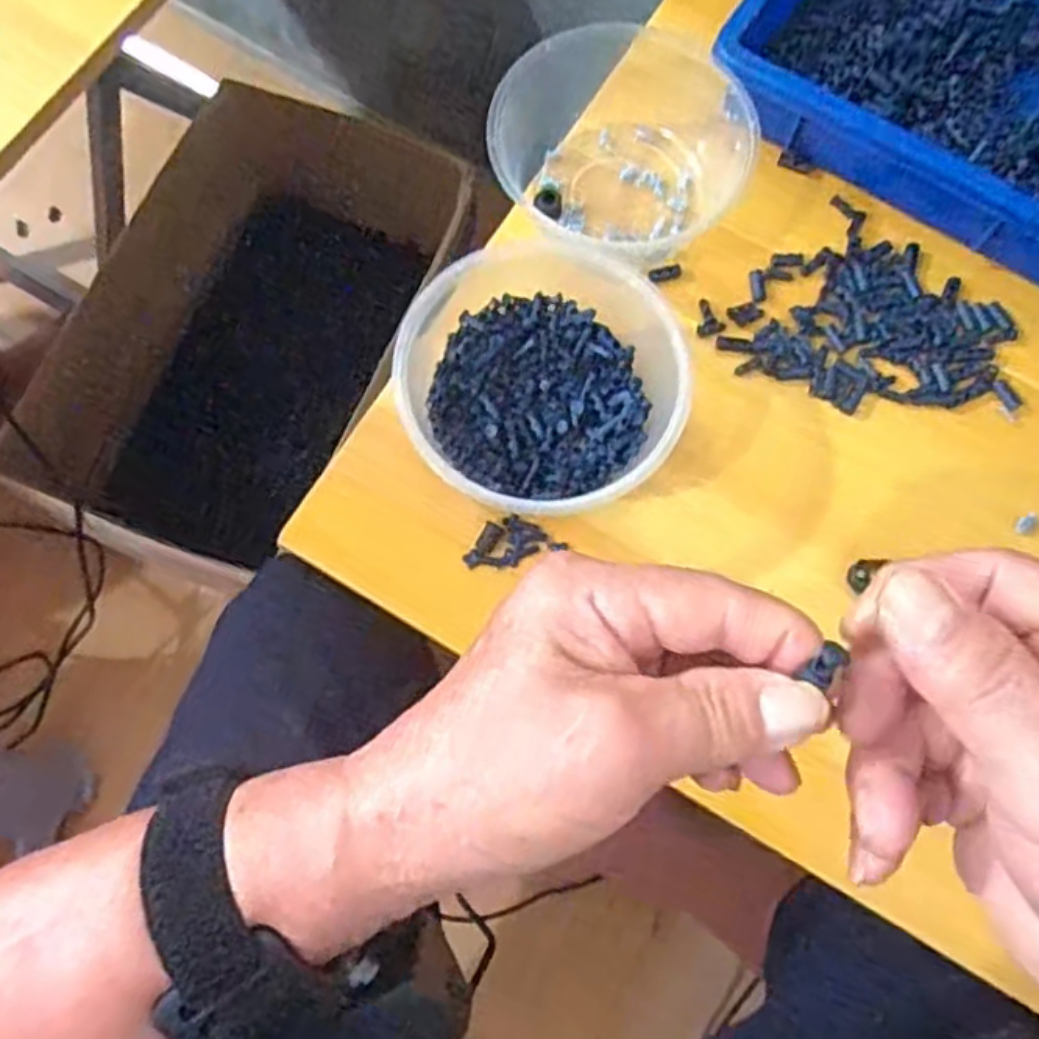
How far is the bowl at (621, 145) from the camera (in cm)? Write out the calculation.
Edges: (484, 135), (760, 135)
Physical span ≈ 16.1 cm
Span in pixels = 760 - 484 = 276 px
Focal length ≈ 880 px
Distance = focal length × physical span / span in pixels = 880 × 16.1 / 276 = 51.3 cm
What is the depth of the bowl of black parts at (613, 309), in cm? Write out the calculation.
Edges: (391, 376), (692, 376)
Physical span ≈ 15.7 cm
Span in pixels = 692 - 391 = 301 px
Distance = focal length × physical span / span in pixels = 880 × 15.7 / 301 = 45.9 cm
